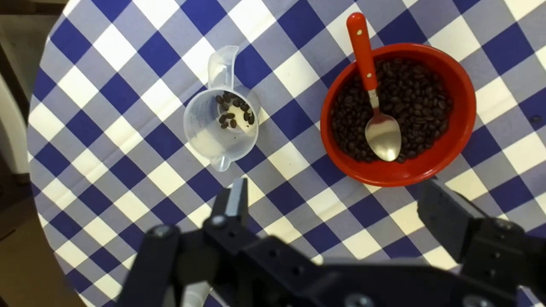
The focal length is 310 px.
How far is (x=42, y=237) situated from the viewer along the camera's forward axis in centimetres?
103.8

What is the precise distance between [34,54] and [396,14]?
134.7 cm

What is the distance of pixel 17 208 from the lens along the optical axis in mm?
844

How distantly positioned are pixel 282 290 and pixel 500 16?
0.410m

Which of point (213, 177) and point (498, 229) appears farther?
point (213, 177)

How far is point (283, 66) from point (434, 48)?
0.552 feet

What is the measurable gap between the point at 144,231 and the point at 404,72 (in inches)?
17.83

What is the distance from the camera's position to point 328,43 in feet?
1.236

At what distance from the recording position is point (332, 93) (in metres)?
0.357

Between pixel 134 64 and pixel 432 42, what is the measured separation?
372 mm

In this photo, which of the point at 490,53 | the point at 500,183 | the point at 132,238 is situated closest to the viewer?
the point at 490,53

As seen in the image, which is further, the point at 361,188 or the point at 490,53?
the point at 361,188

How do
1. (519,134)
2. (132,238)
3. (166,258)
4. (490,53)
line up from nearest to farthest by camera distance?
1. (166,258)
2. (490,53)
3. (519,134)
4. (132,238)

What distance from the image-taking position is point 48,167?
1.599 ft

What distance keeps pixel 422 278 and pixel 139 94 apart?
1.380ft

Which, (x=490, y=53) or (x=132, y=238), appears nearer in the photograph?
(x=490, y=53)

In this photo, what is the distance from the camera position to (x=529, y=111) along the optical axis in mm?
382

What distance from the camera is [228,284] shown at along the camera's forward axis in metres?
0.113

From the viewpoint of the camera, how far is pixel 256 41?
0.385 meters

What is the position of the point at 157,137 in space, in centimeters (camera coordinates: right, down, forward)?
(-16.5, -2.3, 44.8)

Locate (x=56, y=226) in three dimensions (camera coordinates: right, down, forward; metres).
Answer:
(-0.365, 0.124, 0.530)

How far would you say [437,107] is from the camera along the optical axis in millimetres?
378

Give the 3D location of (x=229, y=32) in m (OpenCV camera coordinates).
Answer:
(-0.053, -0.149, 0.384)
